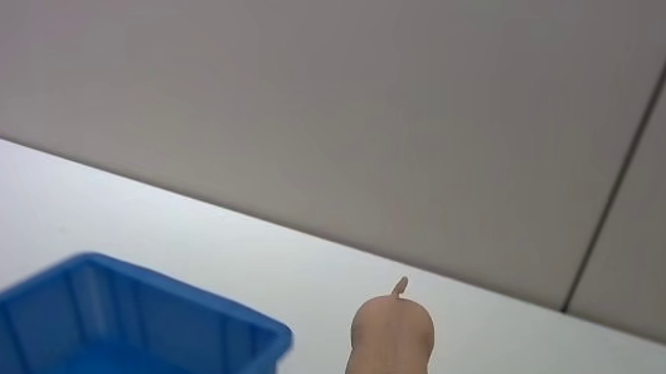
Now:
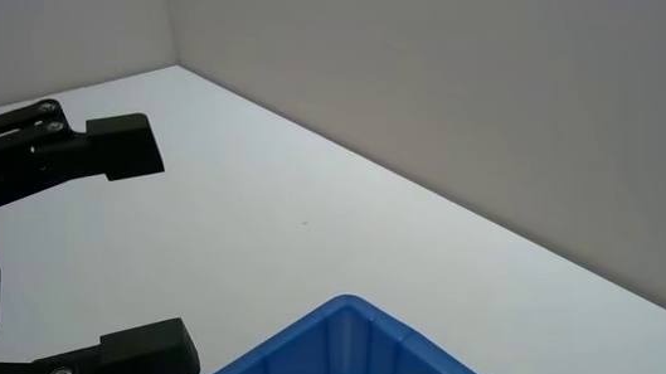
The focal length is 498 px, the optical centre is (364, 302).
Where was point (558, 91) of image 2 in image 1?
[263, 98]
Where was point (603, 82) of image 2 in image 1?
[291, 88]
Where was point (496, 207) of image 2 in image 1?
[244, 203]
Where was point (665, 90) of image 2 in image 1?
[331, 88]
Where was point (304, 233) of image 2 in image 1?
[61, 241]
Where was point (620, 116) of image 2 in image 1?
[309, 112]
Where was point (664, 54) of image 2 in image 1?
[323, 63]
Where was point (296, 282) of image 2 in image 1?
hidden
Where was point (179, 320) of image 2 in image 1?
moved
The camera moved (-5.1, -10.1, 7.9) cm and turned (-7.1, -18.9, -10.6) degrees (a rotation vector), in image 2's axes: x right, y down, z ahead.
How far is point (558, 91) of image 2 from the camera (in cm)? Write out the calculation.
Same point in image 1: (263, 98)
Lens distortion: small
Without the rotation = (263, 98) rotated by (7.1, 18.9, 10.6) degrees = (475, 21)
Shift in x = 475 - 558 = -83 px
Pixels from centre = 475 - 364 = 111 px
Depth = (focal length × move right - pixels from centre × move ahead) / shift = (498 × (-5.1) - 111 × 7.9) / (-83) = (-2539.8 - 876.9) / (-83) = -3416.7 / (-83) = 41.2 cm
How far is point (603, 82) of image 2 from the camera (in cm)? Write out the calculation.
Same point in image 1: (291, 88)
Lens distortion: small
Without the rotation = (291, 88) rotated by (7.1, 18.9, 10.6) degrees = (508, 10)
Shift in x = 508 - 603 = -95 px
Pixels from centre = 508 - 364 = 144 px
Depth = (focal length × move right - pixels from centre × move ahead) / shift = (498 × (-5.1) - 144 × 7.9) / (-95) = (-2539.8 - 1137.6) / (-95) = -3677.4 / (-95) = 38.7 cm
